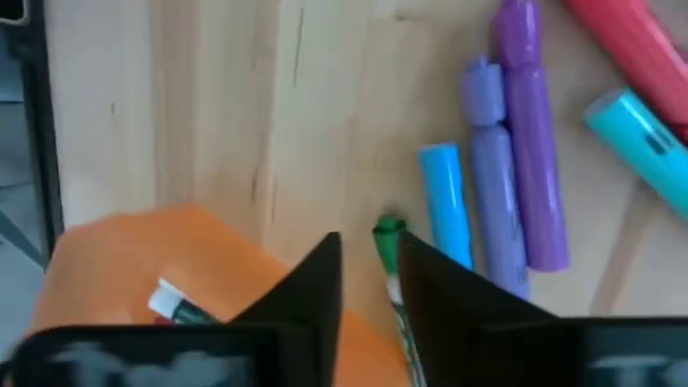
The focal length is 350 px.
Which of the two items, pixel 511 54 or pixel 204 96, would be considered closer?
pixel 511 54

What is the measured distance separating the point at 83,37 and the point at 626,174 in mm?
288

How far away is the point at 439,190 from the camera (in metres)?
0.162

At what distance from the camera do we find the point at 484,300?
6.5 cm

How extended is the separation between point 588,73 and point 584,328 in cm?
15.6

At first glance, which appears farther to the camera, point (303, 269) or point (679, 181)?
point (679, 181)

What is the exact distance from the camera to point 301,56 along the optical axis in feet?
0.569

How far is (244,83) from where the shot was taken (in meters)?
0.182

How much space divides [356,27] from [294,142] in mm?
64

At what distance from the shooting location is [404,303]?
0.097m

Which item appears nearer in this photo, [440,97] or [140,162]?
[440,97]

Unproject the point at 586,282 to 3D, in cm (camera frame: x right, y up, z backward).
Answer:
(12.1, -4.5, -17.1)

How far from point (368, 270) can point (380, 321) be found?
32mm

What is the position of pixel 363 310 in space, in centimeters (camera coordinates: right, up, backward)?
(1.2, -6.7, -19.9)

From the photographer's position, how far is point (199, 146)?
0.642 ft

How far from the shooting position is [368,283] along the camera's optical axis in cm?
19.4

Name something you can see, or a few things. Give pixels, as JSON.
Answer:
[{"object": "thin green-capped marker", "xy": [389, 242]}, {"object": "translucent orange plastic bin", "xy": [128, 268]}]

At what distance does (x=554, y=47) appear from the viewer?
151mm
